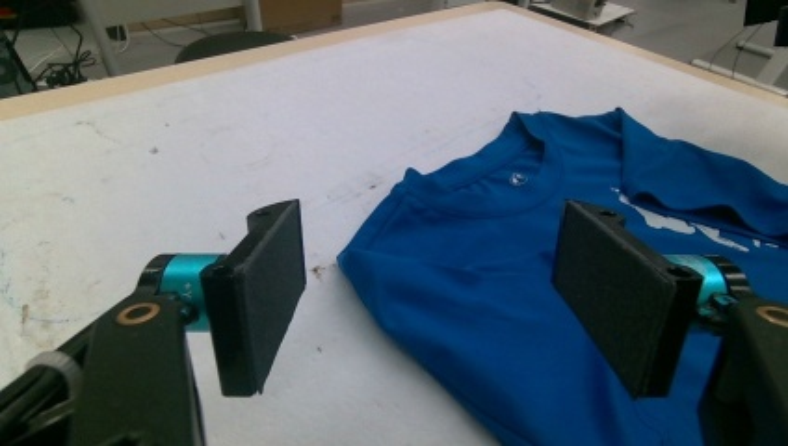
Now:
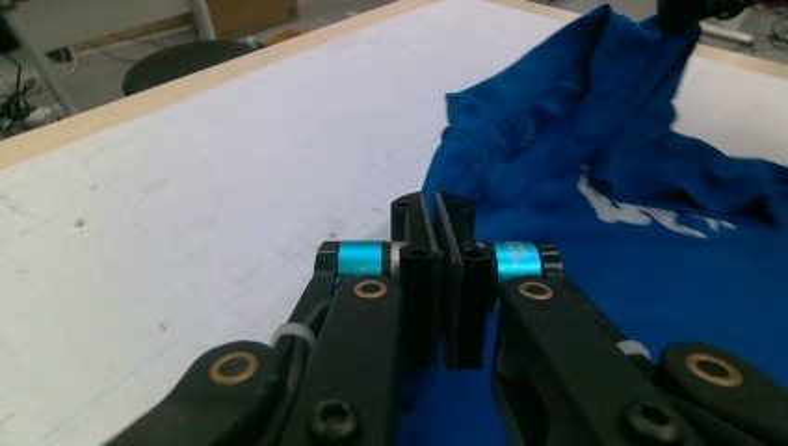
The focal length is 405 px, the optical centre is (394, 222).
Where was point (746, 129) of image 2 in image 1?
[761, 151]
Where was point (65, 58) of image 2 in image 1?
[120, 37]
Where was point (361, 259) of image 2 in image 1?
moved
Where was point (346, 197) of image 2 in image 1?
[387, 159]
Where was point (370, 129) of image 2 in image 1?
[412, 109]
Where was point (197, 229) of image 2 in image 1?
[255, 167]
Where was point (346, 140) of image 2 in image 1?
[390, 115]
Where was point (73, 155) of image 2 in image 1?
[149, 97]
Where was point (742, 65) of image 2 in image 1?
[766, 99]
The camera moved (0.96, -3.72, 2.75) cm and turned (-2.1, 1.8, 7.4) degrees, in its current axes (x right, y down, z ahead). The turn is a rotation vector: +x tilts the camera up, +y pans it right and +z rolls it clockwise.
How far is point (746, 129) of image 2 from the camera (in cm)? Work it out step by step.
In image 1: (761, 151)
Lens distortion: small
With the camera's turn undone = (761, 151) rotated by (2.1, -1.8, -7.4) degrees = (729, 93)
Shift in y = 93 - 129 = -36 px
Pixels from centre = 93 - 222 = -129 px
Depth = (focal length * move down - pixels from centre * move ahead) / shift = (405 * (-3.72) - (-129) * 2.75) / (-36) = (-1506.6 - (-354.75)) / (-36) = -1151.85 / (-36) = 32.0 cm
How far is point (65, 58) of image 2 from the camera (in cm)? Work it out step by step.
In image 1: (120, 37)
Lens distortion: small
With the camera's turn undone = (120, 37) rotated by (2.1, -1.8, -7.4) degrees = (73, 54)
Shift in x = 73 - 65 = 8 px, too small to triangulate
Depth: about 185.1 cm
